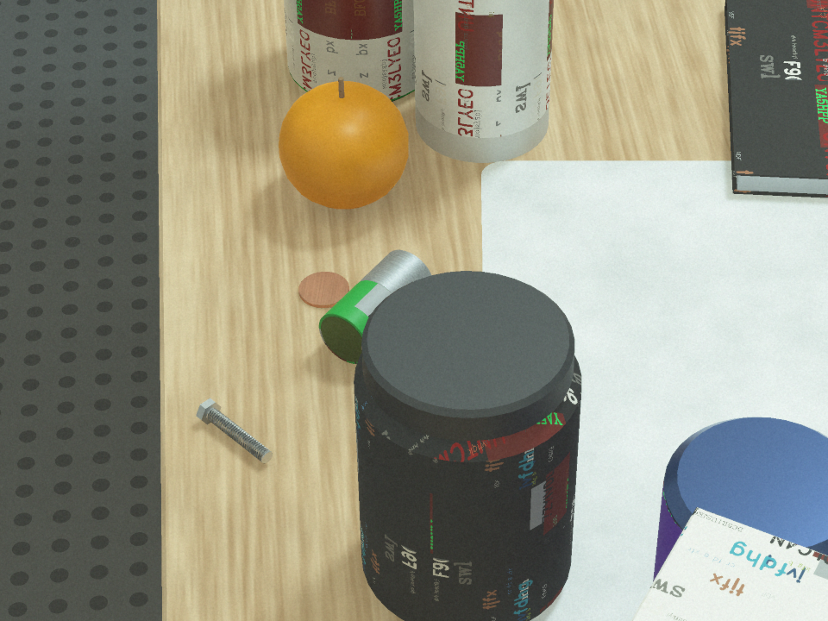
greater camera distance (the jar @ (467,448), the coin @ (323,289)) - the coin
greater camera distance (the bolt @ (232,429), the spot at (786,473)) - the bolt @ (232,429)
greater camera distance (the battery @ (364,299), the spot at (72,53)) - the spot at (72,53)
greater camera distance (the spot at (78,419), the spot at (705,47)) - the spot at (78,419)
